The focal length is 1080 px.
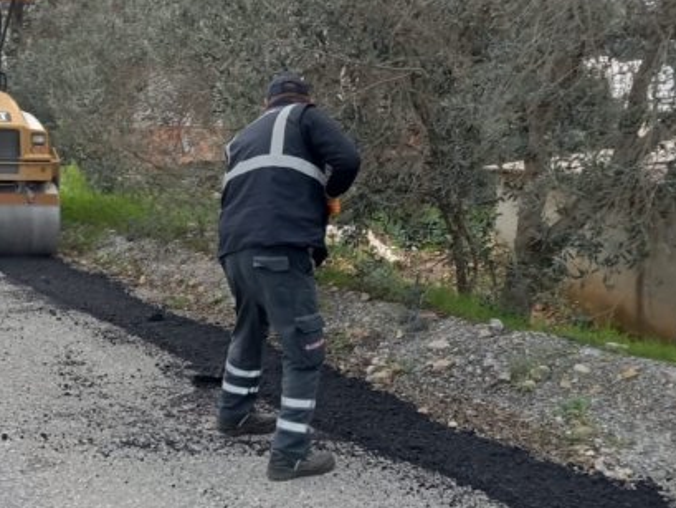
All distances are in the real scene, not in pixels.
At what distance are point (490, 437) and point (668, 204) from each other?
2.33m

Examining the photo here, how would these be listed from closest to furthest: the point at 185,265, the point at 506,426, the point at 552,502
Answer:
the point at 552,502 < the point at 506,426 < the point at 185,265

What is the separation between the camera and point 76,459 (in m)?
5.17

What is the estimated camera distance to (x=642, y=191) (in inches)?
270

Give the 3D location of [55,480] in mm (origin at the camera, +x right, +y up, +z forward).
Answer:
(-1303, -1047, 4860)

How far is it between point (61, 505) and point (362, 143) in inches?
149

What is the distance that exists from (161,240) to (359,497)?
23.0ft

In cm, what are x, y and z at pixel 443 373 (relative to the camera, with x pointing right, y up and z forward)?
(65, -75, 686)

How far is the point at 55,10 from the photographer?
15.2m

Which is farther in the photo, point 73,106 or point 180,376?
point 73,106

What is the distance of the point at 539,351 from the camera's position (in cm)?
688

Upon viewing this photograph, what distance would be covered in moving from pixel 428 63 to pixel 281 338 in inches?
114

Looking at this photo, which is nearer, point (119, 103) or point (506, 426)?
point (506, 426)

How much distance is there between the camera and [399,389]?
6.77m

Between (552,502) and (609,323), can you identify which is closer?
(552,502)

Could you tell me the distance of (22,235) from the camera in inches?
433

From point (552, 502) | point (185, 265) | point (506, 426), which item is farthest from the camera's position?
point (185, 265)

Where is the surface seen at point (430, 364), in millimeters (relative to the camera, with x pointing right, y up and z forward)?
(580, -709, 6995)

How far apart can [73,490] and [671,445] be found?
299 cm

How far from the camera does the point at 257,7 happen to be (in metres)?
7.49

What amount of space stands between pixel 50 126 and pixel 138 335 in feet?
24.5

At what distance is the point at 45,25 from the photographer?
1586 cm

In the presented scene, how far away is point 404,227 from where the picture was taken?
318 inches
